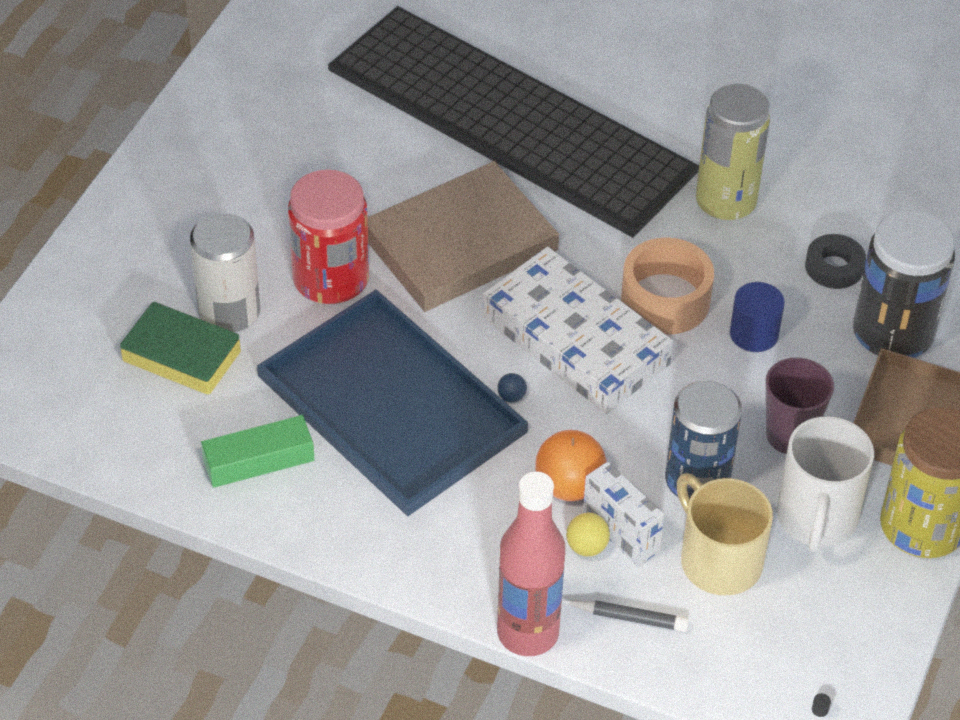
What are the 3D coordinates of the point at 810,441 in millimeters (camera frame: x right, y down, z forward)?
(325, 80, 2285)

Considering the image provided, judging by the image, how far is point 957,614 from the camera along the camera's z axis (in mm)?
3141

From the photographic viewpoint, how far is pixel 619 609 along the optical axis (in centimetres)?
222.2

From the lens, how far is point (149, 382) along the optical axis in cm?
241.1

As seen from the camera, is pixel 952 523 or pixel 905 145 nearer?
pixel 952 523

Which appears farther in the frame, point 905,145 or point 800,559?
point 905,145

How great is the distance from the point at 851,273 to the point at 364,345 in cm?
53.0

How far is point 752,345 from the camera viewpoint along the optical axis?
244.2cm

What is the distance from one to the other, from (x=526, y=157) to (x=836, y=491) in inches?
23.52

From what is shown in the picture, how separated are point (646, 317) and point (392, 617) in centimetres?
44.4

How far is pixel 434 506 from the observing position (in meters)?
2.314

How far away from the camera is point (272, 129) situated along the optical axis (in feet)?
8.702

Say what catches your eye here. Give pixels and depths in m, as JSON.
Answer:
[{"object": "can", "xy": [225, 271], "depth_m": 2.376}, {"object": "tray", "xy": [392, 401], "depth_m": 2.396}]

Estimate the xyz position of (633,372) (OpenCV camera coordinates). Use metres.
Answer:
(0.157, 0.013, 2.380)

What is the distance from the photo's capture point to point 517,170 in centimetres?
260.5

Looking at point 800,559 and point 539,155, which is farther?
point 539,155

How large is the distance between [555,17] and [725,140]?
1.292ft

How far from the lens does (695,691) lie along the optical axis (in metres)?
2.181
